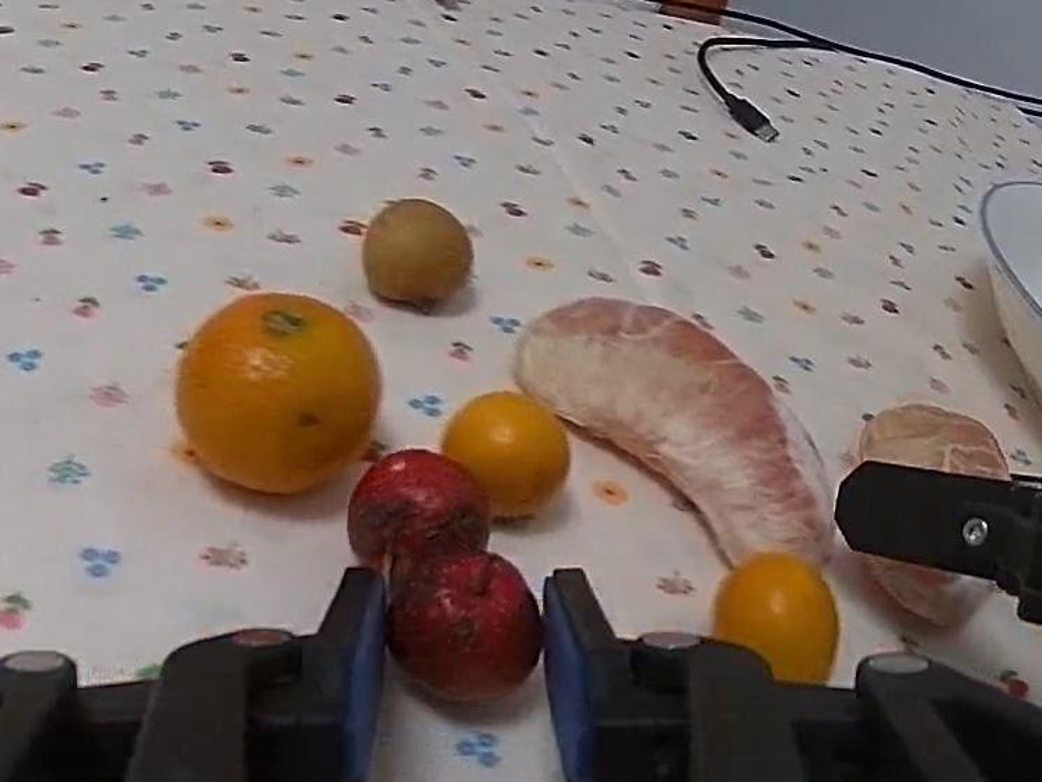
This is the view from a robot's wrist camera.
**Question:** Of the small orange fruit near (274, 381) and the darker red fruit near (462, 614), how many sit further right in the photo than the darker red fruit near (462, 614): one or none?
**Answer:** none

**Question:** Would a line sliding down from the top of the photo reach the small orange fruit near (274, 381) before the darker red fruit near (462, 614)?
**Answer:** yes

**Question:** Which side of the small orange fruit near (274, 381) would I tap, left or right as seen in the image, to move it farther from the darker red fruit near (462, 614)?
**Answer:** right

